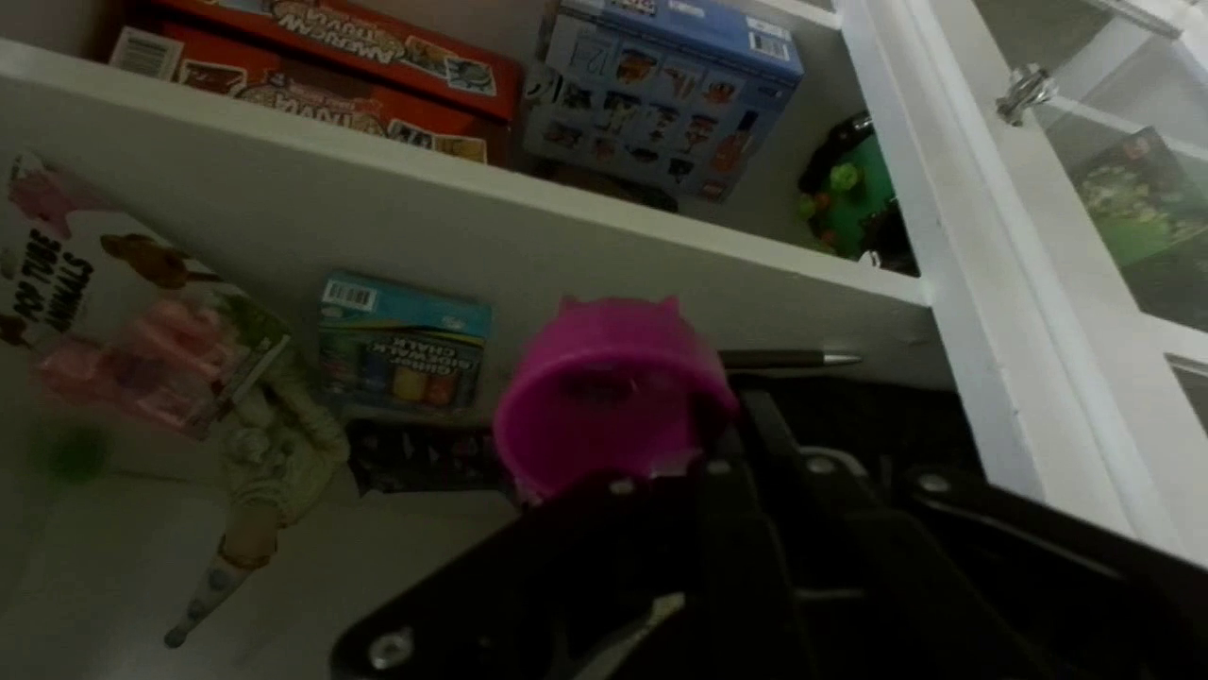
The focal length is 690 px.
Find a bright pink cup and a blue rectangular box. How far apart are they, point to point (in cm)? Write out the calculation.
Bright pink cup: at (618, 395), depth ~ 18.6 cm
Blue rectangular box: at (664, 100), depth ~ 55.8 cm
Offset in the image plane ~ 21.5 cm
Depth offset = 55.8 - 18.6 = 37.2 cm
Straight-line distance = sqrt(offset in the image plane**2 + depth offset**2) = sqrt(21.5**2 + 37.2**2) = 43.0 cm
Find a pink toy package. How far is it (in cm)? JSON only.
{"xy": [144, 336], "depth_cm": 36.5}
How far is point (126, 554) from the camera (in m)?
0.568
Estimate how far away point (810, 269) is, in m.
0.384
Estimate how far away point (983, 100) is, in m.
0.471
